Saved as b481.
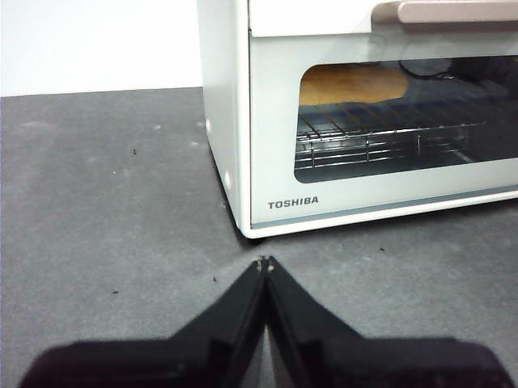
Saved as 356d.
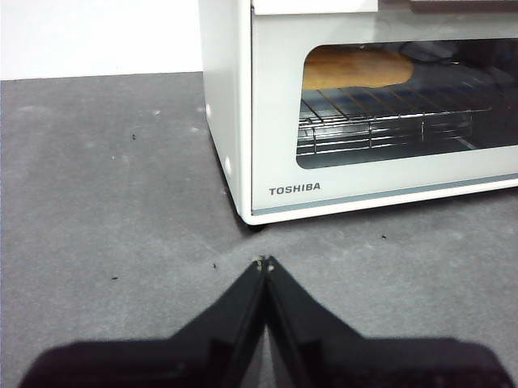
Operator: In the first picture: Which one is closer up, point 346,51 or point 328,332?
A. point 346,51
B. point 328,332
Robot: B
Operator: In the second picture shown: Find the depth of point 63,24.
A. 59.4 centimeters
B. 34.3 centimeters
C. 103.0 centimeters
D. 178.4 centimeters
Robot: A
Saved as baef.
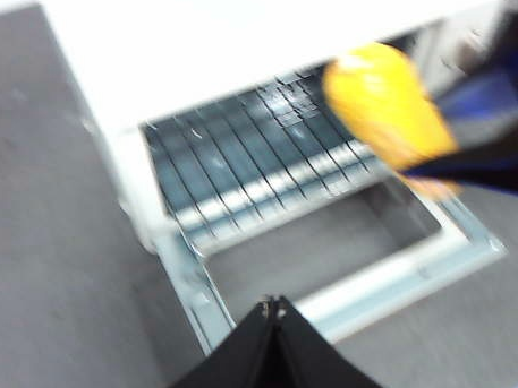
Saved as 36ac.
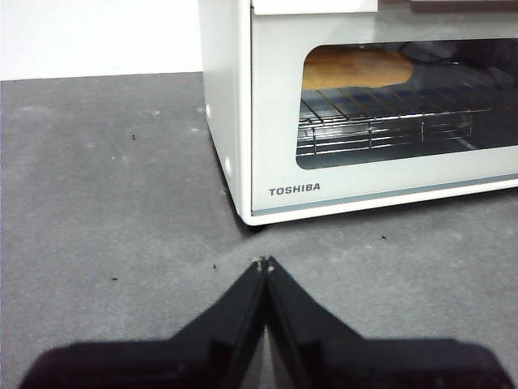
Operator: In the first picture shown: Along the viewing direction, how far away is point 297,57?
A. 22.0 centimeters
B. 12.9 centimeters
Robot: A
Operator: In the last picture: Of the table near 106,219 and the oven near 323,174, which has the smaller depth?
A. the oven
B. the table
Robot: A
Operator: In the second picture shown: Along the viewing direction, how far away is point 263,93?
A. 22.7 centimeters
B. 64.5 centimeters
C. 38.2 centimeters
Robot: A
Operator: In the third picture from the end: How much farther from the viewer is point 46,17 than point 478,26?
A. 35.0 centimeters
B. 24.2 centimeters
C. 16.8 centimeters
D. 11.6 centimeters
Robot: A
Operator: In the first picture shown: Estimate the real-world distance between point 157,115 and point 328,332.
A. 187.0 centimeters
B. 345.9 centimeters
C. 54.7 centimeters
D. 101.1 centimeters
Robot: C
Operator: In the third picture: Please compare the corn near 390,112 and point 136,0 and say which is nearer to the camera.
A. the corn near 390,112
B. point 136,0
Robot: A
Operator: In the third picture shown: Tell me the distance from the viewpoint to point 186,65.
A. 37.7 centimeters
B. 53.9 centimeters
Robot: A
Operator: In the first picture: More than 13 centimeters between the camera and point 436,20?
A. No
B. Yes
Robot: B
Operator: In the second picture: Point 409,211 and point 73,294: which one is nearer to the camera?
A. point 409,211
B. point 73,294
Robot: B
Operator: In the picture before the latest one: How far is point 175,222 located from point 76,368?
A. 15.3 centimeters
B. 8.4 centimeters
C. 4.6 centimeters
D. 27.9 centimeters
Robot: A
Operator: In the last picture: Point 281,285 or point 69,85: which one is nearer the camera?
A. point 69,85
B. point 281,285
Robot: B
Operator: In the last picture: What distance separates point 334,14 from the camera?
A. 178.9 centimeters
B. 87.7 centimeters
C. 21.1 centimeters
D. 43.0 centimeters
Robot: C
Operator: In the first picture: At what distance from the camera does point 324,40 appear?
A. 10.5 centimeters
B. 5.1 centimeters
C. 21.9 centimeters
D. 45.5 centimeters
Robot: C
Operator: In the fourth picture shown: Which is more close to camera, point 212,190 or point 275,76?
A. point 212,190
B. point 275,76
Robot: B
